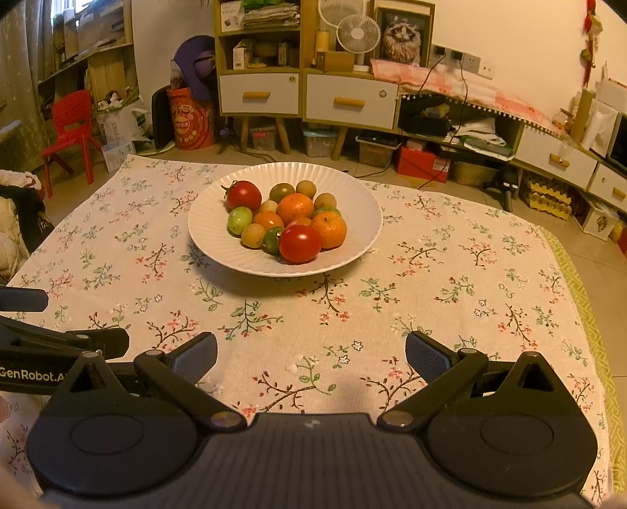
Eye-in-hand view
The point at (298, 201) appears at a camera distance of 12.3 inches.
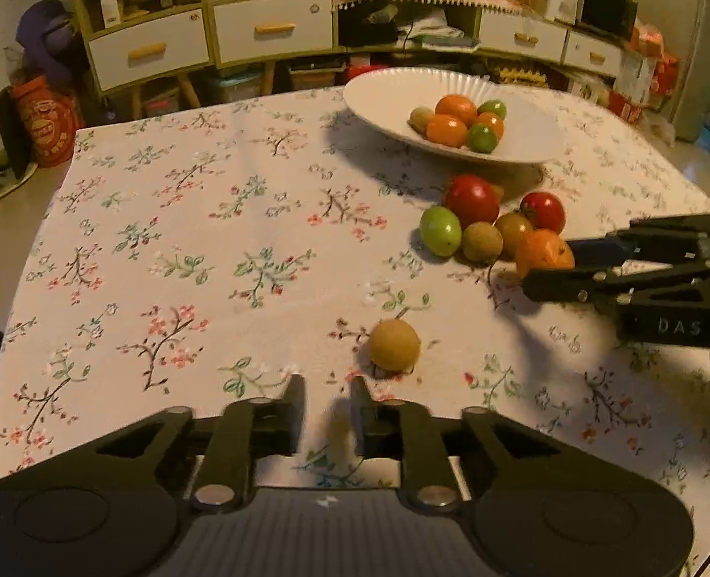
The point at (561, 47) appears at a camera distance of 45.8 inches.
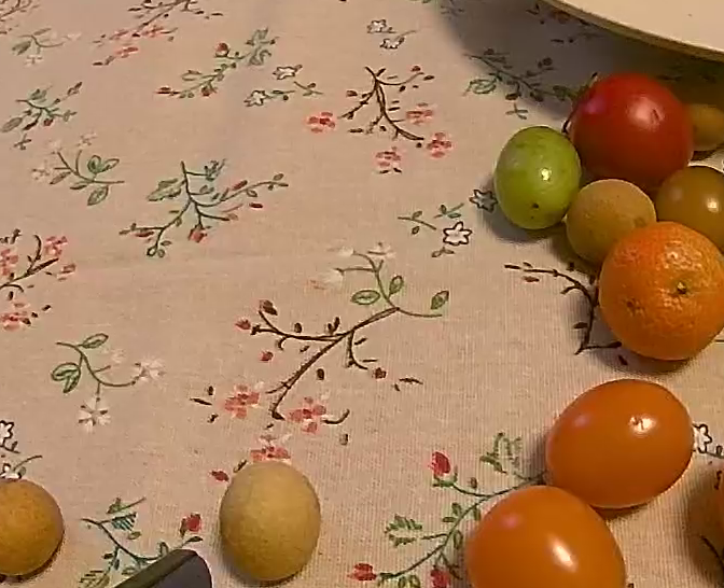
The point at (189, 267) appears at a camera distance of 9.9 inches.
